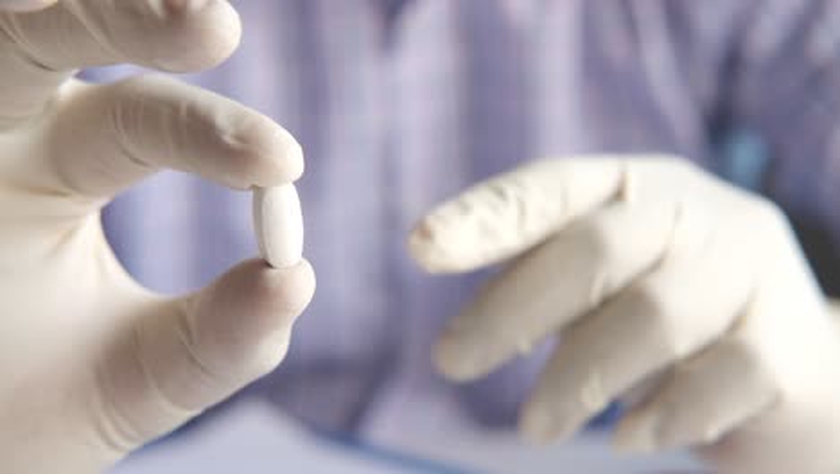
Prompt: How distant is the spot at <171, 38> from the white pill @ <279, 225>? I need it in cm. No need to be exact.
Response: About 5 centimeters apart.

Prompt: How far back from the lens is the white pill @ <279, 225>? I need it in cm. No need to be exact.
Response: The camera is 34 centimeters from the white pill @ <279, 225>.

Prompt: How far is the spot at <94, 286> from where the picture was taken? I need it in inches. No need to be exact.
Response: It's roughly 16 inches from the lens.

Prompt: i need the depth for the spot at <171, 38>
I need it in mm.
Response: Roughly 323 millimeters.

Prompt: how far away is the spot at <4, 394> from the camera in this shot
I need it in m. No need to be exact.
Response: Looks like 0.39 meters.

